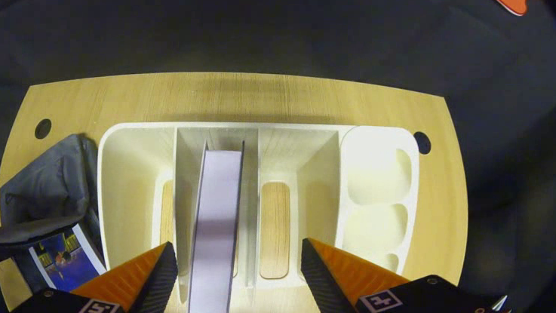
Of the surface at column 403, row 125 and the surface at column 403, row 283, the one nearer the lens is the surface at column 403, row 283.
Of the surface at column 394, row 205 and the surface at column 157, row 193, the one nearer the lens is the surface at column 394, row 205.
Of the surface at column 84, row 210 and the surface at column 81, row 121, the one nearer the lens is the surface at column 84, row 210.
Looking through the camera, the surface at column 181, row 83 is about 43 cm away.
